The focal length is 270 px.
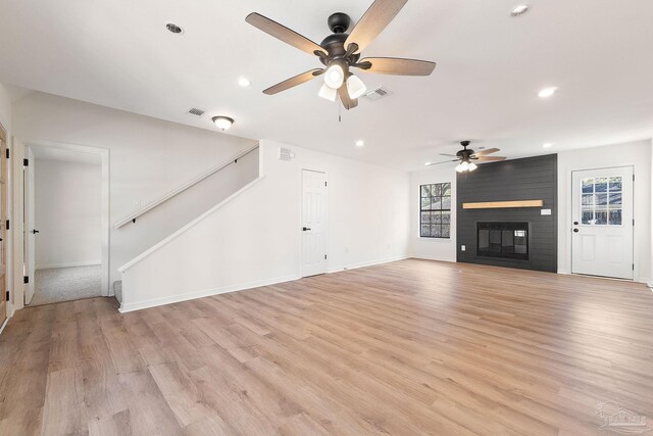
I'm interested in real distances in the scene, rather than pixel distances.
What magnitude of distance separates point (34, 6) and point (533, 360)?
4.63 metres

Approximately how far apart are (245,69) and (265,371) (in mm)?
2737

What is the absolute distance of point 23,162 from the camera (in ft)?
12.4

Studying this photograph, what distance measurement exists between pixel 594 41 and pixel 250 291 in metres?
4.98

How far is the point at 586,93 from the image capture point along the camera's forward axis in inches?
124

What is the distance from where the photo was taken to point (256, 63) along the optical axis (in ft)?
8.40

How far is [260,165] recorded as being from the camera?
5062mm

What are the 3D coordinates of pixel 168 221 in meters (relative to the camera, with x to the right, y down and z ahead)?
(-2.97, 0.06, 5.13)

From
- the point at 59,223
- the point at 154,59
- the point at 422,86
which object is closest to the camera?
the point at 154,59

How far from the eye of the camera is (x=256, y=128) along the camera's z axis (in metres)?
4.41

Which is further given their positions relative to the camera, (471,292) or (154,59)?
(471,292)

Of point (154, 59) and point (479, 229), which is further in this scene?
point (479, 229)

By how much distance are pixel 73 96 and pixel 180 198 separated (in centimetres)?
232

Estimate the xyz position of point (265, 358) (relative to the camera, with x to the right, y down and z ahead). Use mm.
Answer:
(-527, 1222, 2361)

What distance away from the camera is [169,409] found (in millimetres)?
1733

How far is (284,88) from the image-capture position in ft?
7.91

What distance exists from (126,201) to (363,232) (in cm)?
505

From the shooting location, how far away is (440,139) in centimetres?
500

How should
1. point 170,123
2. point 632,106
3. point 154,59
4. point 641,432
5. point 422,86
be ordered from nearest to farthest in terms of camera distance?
point 641,432 < point 154,59 < point 422,86 < point 632,106 < point 170,123

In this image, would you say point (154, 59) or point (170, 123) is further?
point (170, 123)

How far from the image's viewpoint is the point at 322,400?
1.82m

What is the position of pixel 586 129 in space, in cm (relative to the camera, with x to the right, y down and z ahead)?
(423, -144, 443)

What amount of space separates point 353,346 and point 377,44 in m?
2.70
